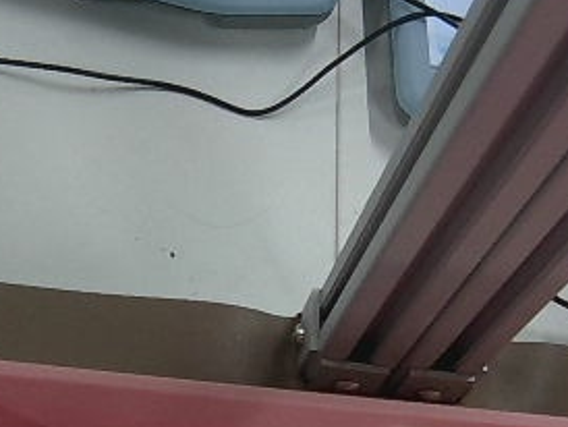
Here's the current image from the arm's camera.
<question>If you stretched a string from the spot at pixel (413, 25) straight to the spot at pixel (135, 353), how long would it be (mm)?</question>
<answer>315</answer>
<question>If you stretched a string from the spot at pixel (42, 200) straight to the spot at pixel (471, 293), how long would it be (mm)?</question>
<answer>284</answer>
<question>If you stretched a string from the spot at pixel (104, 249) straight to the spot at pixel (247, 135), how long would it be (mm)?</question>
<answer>114</answer>
